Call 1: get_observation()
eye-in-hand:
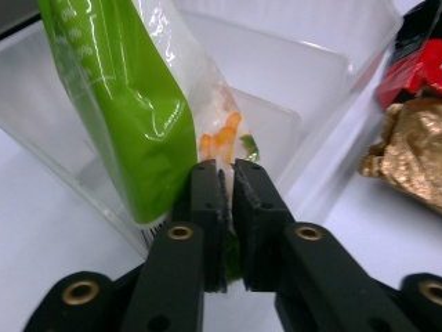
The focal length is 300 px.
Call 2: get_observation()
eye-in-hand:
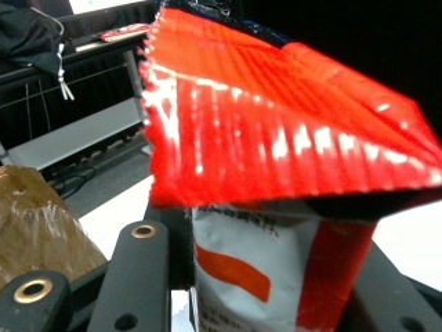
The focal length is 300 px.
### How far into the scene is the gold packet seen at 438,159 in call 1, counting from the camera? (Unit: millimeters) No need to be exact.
165

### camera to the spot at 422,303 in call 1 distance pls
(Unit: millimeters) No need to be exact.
57

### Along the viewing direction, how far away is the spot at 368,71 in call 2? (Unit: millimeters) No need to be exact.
974

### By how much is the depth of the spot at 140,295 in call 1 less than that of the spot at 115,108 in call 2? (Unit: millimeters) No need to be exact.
1562

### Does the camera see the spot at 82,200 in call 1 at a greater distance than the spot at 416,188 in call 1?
yes

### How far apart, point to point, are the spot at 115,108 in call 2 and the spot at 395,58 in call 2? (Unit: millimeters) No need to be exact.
1300

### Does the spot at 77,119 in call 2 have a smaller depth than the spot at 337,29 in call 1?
no

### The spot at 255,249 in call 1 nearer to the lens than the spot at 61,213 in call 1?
yes

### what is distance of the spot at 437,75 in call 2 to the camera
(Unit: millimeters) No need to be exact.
856

